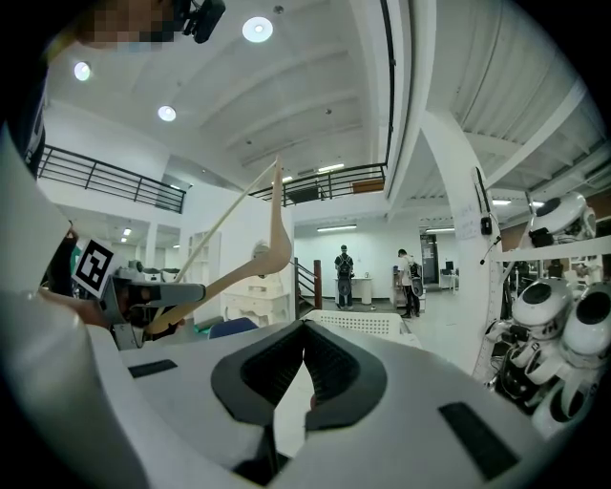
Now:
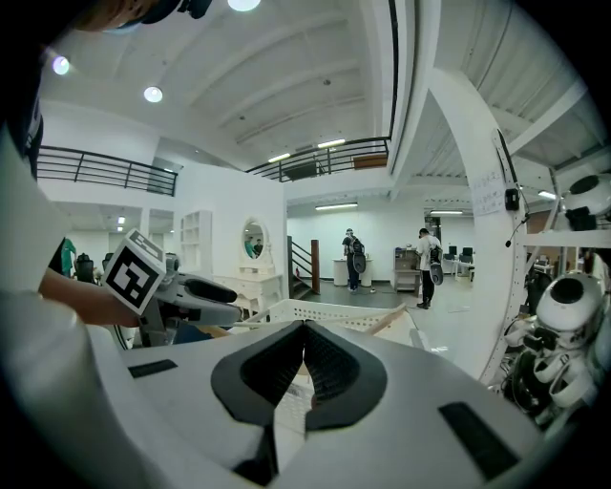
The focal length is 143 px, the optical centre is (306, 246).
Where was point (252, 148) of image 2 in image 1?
[257, 171]
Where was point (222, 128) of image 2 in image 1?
[229, 150]
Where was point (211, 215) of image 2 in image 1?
[220, 235]
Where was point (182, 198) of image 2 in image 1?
[189, 215]
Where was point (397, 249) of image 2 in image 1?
[395, 268]
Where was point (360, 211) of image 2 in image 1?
[359, 232]
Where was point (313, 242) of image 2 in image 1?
[316, 262]
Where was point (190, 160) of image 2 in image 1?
[198, 180]
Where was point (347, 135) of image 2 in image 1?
[345, 160]
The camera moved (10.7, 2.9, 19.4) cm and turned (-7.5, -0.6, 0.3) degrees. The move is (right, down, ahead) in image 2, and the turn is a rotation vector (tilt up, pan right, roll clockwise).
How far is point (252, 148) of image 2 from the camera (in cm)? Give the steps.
Same point in image 1: (257, 171)
Lens distortion: too large to triangulate
Depth by eye ≈ 575.1 cm
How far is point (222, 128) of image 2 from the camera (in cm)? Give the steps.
Same point in image 1: (229, 150)
Lens distortion: too large to triangulate
Depth by eye ≈ 434.4 cm
